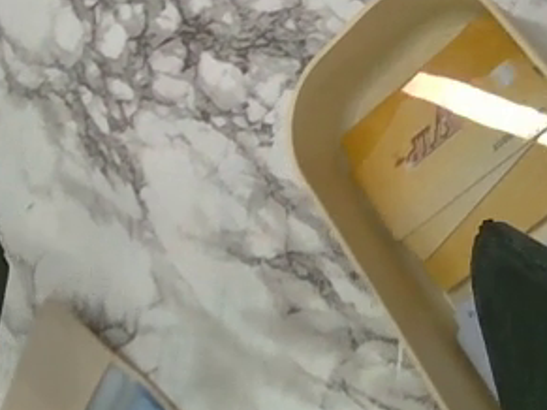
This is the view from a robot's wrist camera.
How much distance separates the camera from the tray at pixel column 380, row 237? 0.335 m
Give the depth of pixel column 529, row 230 relative to the camera. 0.309 m
Is distance camera to pixel column 177, row 10 smaller than 0.93 m? Return a boolean. true
How far into the scene is pixel column 273, row 76, counting from the camera? 0.398 m
Estimate how far from the lens pixel column 265, row 254 is. 0.393 m
Pixel column 273, row 234 is how far from the camera? 0.392 m
